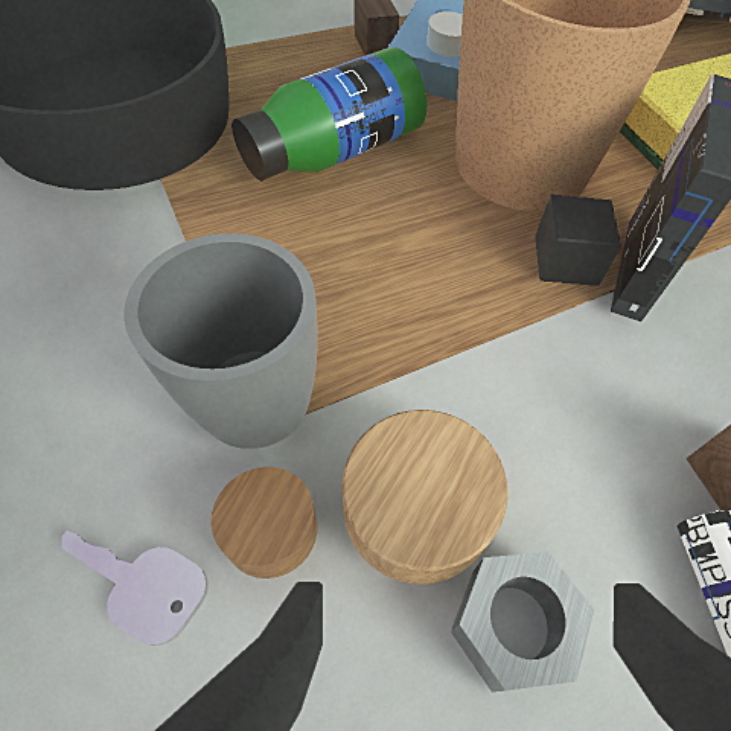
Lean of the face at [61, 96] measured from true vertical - 90°
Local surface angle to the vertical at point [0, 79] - 10°
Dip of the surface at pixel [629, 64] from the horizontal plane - 86°
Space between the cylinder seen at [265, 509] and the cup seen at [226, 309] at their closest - 0.012 m
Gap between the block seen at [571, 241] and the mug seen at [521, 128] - 0.016 m
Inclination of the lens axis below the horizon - 59°
